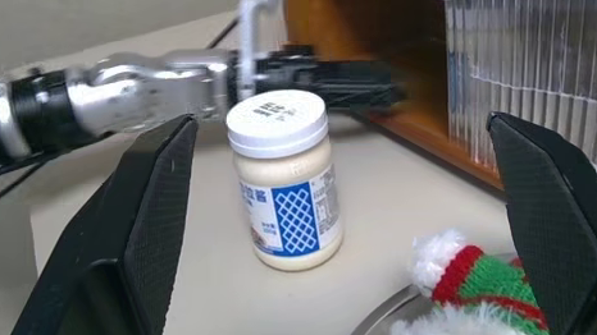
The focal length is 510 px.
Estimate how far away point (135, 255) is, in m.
0.071
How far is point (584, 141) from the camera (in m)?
0.261
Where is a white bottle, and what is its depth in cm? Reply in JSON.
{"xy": [278, 128], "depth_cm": 27.1}
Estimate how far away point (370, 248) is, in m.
0.309
